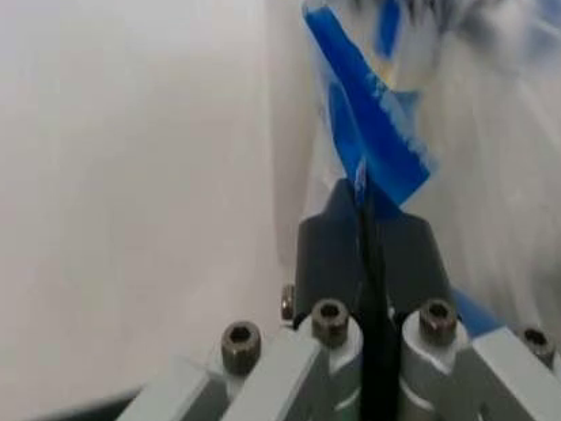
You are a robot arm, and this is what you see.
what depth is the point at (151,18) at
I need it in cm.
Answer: 37 cm
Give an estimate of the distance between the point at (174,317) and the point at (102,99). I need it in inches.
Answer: 9 in
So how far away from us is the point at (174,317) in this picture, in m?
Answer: 0.55 m
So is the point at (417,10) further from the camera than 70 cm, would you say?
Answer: No
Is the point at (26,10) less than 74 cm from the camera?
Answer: Yes
